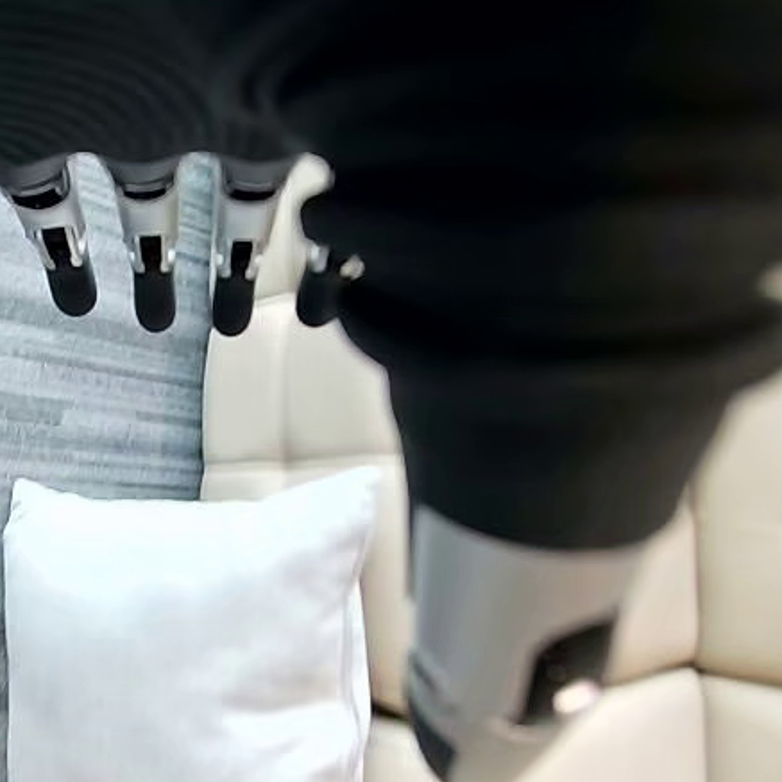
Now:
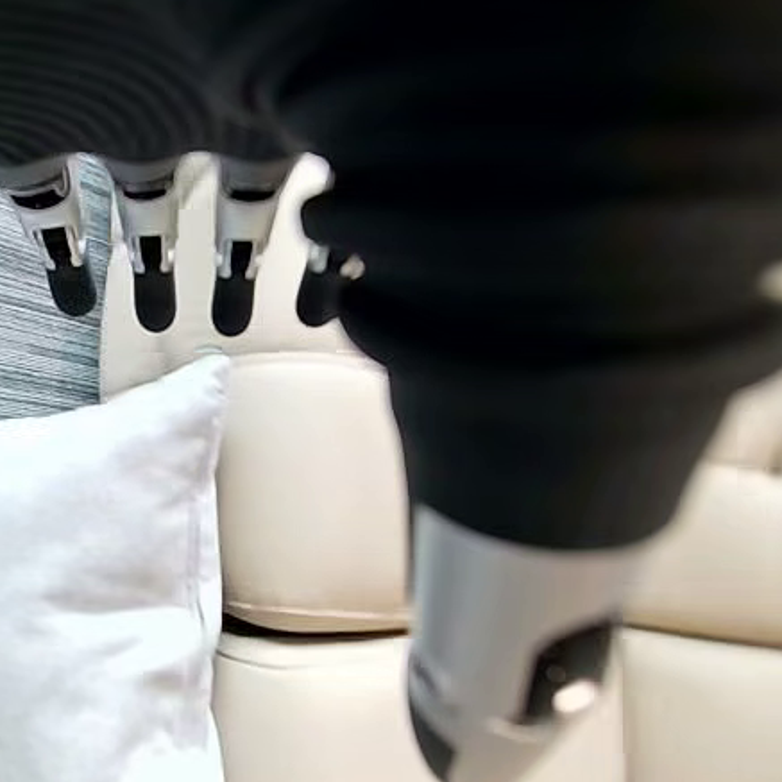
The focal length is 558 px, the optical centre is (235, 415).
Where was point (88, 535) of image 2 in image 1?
[257, 641]
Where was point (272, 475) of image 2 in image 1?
hidden
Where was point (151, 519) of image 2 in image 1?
[312, 627]
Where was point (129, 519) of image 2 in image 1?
[294, 627]
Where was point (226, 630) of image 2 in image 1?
[373, 717]
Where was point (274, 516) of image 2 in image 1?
hidden
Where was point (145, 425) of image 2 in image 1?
[305, 538]
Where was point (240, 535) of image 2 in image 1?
[381, 631]
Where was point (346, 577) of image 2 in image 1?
hidden
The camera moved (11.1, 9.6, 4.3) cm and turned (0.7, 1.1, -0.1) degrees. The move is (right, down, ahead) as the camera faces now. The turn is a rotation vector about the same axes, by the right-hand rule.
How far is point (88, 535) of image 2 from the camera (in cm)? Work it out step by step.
Match in image 1: (257, 641)
Lens distortion: small
Without the rotation = (257, 641) rotated by (-0.7, -1.1, 0.1) degrees = (246, 649)
Parallax in x = 246 − 88 = 158 px
Pixels from centre = 246 − 235 = 11 px
Depth = (focal length × move right − pixels from centre × move ahead) ÷ parallax = (558 × 11.1 − 11 × 4.3) ÷ 158 = (6193.8 − 47.3) ÷ 158 = 6146.5 ÷ 158 = 38.9 cm
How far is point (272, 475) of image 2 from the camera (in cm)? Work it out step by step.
Match in image 1: hidden, so can't triangulate
Estimated depth ≈ 43.4 cm
